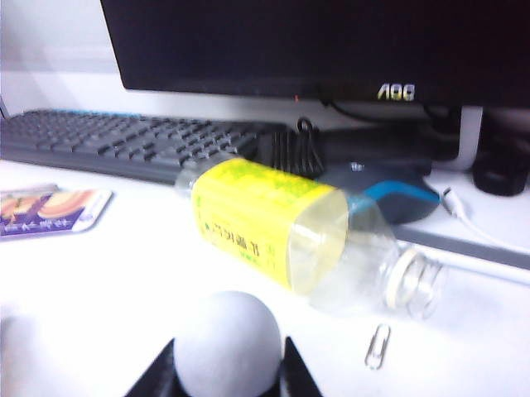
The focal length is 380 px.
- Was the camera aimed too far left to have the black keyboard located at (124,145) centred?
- No
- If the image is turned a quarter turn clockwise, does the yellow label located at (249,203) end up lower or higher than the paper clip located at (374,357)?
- Higher
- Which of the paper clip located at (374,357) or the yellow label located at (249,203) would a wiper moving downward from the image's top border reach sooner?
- The yellow label
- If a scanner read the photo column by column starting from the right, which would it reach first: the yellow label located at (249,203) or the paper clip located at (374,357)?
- The paper clip
